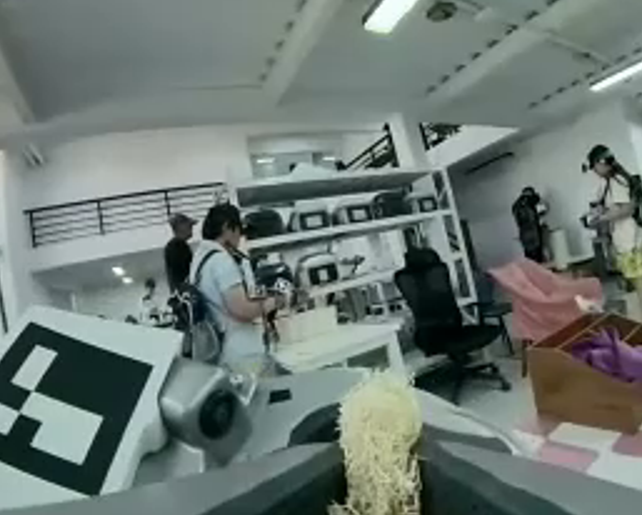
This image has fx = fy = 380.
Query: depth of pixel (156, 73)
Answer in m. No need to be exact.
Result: 2.81
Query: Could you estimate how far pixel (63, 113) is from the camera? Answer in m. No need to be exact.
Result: 2.90
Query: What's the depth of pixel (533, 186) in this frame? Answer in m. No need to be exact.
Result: 4.79
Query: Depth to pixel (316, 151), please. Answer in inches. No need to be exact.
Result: 352
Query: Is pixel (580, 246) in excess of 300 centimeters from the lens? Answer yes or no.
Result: Yes
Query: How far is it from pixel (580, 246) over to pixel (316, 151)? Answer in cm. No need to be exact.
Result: 634
